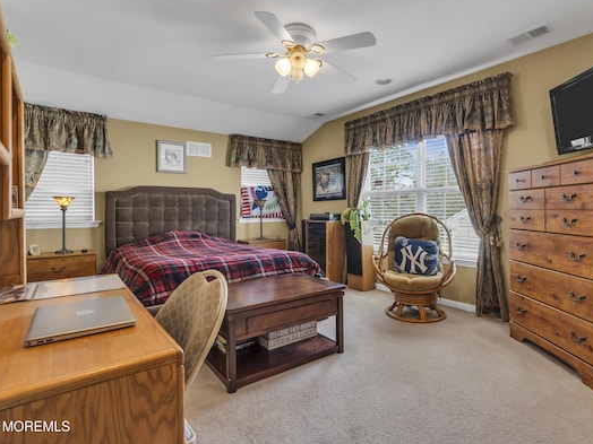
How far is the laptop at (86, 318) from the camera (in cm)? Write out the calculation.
Endpoints: (24, 340), (135, 318)
Real span ≈ 37.2 cm
Span in the image = √((135 − 24)² + (340 − 318)²) = 113 px
Focal length ≈ 330 px
Distance = focal length × real span ÷ span in the image = 330 × 37.2 ÷ 113 = 108.6 cm
